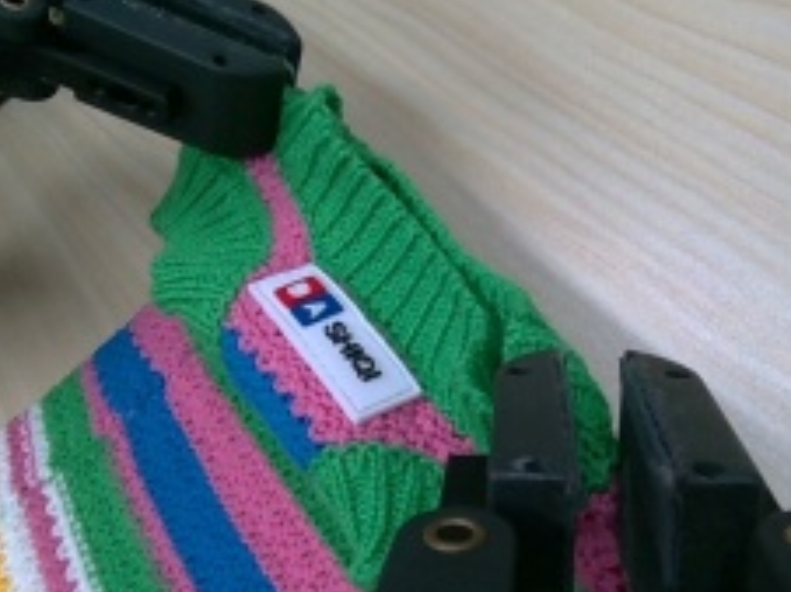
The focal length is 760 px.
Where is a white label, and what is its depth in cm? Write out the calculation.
Pixel: (337, 341)
Edges: (308, 360), (363, 317)
Span in the image = √((363 − 308)² + (360 − 317)²) = 70 px
Real span ≈ 1.2 cm
Distance from the camera = focal length × real span ÷ span in the image = 760 × 1.2 ÷ 70 = 13.0 cm
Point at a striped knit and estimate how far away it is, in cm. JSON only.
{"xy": [183, 502], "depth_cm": 16.3}
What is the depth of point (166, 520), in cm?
16.1
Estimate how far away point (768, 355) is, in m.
0.153
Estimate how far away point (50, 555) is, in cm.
16.4
